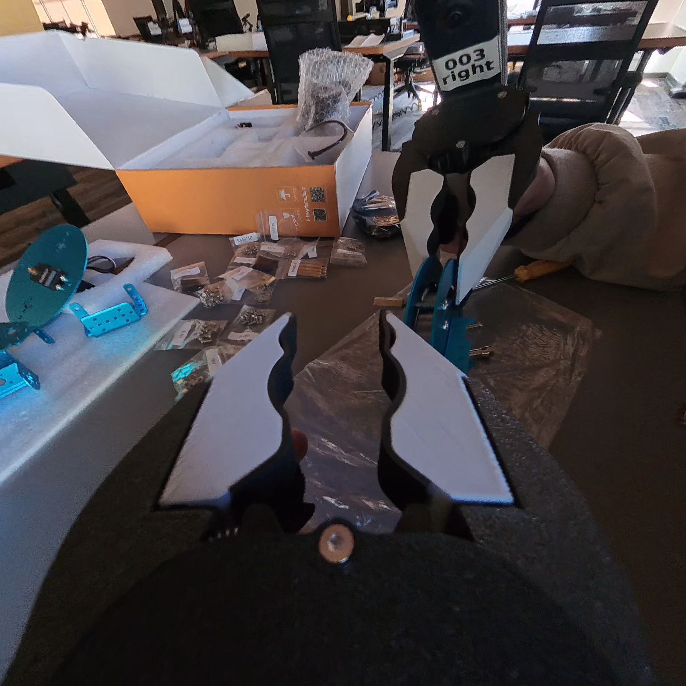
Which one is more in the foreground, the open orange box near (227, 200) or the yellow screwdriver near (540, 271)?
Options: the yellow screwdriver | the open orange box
the yellow screwdriver
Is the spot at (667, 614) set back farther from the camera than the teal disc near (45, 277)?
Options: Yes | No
No
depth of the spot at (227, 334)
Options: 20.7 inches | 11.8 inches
11.8 inches
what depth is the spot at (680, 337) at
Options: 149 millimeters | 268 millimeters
268 millimeters
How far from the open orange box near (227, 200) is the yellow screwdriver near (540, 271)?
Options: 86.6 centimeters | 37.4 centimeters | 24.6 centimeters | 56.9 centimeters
37.4 centimeters
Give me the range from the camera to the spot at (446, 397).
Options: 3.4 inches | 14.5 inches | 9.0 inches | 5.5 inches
3.4 inches
